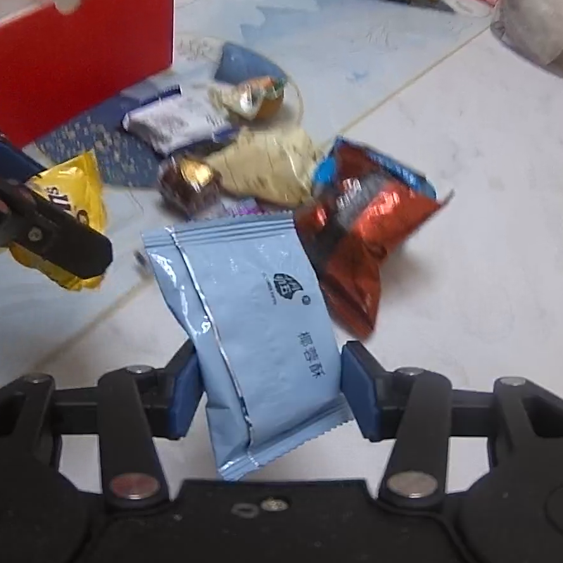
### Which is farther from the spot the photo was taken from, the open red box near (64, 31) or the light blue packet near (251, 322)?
Farther: the open red box

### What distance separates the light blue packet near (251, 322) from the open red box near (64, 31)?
The distance is about 11 inches.

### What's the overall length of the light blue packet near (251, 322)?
3 inches end to end.

